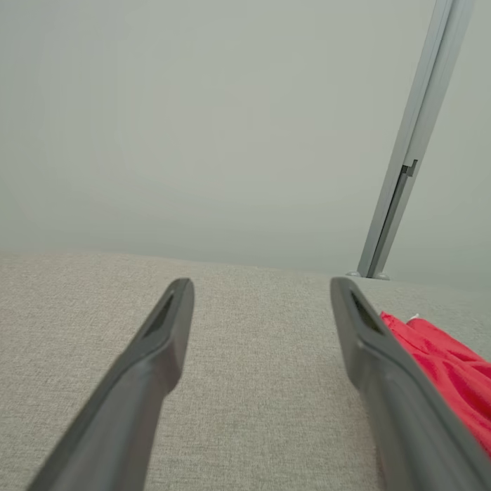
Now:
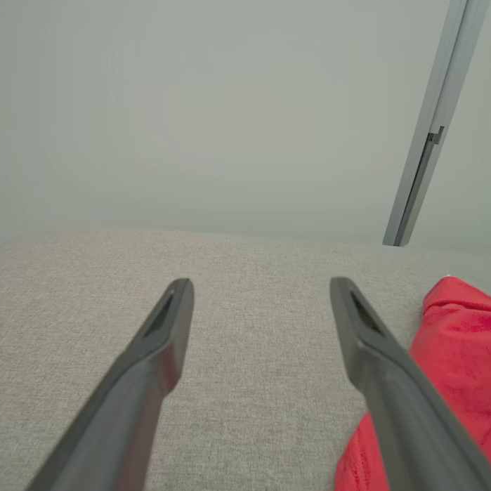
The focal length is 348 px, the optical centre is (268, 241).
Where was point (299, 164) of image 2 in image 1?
[276, 190]
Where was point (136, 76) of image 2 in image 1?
[112, 96]
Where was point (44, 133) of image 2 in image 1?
[13, 149]
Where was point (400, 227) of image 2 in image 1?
[375, 256]
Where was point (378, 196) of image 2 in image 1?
[353, 225]
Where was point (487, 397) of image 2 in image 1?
hidden
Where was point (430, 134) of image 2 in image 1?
[404, 166]
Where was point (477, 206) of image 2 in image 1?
[450, 238]
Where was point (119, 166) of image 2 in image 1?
[91, 186]
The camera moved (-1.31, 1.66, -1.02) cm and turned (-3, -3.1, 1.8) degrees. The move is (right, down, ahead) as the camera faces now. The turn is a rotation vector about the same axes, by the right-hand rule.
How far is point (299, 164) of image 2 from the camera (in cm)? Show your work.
Same point in image 1: (276, 190)
Lens distortion: small
With the camera's turn undone = (276, 190) rotated by (3, 3.1, -1.8) degrees = (293, 171)
Disparity in y = 171 - 164 = 7 px, too small to triangulate
Depth by eye ~ 68.4 cm
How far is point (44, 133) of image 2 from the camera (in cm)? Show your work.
Same point in image 1: (13, 149)
Lens distortion: too large to triangulate
Depth by eye ~ 62.0 cm
